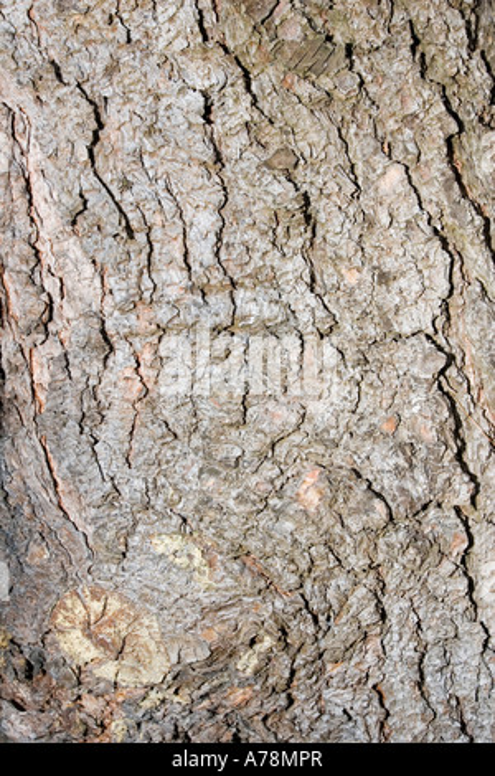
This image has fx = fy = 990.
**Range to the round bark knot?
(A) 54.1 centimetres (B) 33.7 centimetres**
A

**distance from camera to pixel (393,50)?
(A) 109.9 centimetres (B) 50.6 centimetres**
B

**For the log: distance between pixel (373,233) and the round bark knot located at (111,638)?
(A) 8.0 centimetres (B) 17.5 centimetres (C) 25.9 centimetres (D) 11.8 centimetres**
C

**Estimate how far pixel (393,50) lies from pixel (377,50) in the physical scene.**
0.8 centimetres

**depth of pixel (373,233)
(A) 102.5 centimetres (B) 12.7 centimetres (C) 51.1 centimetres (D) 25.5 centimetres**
C

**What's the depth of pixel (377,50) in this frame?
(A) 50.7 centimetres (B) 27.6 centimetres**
A

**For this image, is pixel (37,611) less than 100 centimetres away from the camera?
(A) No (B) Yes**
B

